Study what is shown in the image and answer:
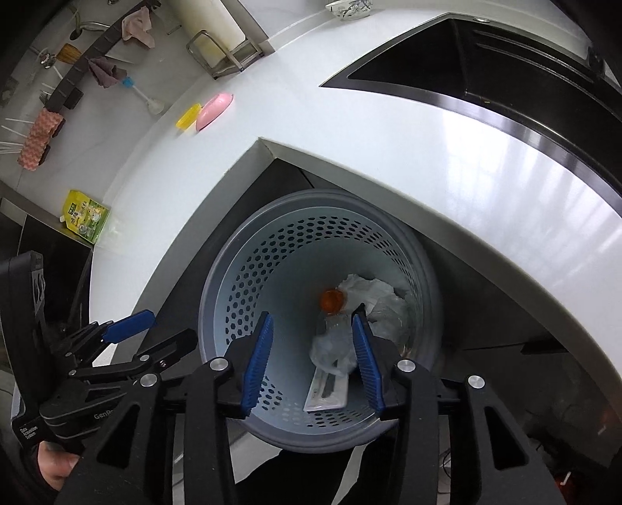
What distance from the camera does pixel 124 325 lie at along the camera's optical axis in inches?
6.50

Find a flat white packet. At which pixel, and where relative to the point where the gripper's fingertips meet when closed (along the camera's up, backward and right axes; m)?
(325, 394), offset (-0.126, -0.140, 0.016)

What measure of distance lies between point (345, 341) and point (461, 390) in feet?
1.015

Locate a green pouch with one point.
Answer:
(86,217)

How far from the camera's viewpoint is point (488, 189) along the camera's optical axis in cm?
10.4

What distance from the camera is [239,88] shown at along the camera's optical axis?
13.81 inches

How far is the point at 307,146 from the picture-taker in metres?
0.182

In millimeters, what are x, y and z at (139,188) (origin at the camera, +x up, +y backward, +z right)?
(167, -401, -377)

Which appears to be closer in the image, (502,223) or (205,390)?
(205,390)

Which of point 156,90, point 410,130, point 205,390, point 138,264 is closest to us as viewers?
point 205,390

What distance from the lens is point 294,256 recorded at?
1.127 ft

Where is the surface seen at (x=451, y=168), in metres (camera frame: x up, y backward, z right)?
(0.059, -0.119, 0.085)

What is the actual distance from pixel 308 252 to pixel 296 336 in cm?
16.2

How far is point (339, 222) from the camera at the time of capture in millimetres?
273

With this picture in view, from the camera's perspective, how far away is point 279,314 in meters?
0.383

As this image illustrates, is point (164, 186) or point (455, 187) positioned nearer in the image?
point (455, 187)

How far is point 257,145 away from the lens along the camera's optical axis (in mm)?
230

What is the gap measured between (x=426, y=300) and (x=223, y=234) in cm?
23.3

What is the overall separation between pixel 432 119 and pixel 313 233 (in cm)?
20.2
